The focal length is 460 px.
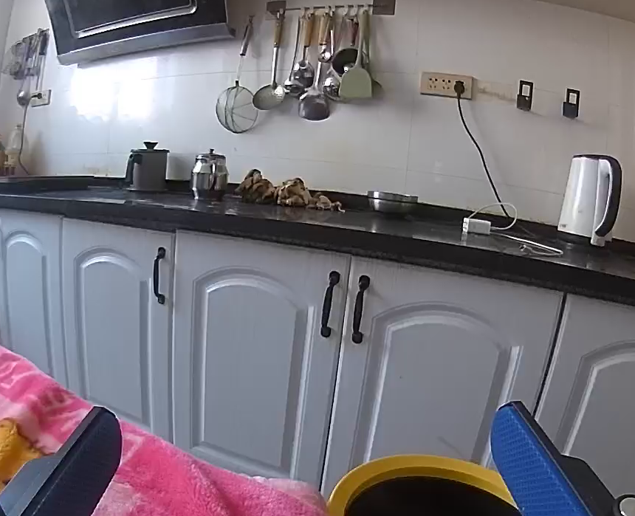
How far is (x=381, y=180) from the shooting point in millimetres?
1347

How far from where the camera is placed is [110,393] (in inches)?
43.32

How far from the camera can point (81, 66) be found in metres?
1.703

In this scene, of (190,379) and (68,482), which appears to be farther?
(190,379)

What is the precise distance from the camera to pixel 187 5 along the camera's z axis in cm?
135.2

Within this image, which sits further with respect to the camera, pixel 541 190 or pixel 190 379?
pixel 541 190

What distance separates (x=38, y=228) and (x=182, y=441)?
72.1 cm

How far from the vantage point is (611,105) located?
1.085m

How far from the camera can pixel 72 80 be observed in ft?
5.666

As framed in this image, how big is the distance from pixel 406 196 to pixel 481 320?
0.516m

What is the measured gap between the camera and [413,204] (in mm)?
1203

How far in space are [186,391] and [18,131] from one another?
165.2cm

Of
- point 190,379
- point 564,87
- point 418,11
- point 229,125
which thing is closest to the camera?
point 190,379

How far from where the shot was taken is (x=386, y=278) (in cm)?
80.7

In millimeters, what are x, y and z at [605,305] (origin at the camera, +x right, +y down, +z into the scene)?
(503, 75, 677)

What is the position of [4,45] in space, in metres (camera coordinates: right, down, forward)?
(-1.704, -1.223, 1.878)

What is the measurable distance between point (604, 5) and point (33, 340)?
2.010 m
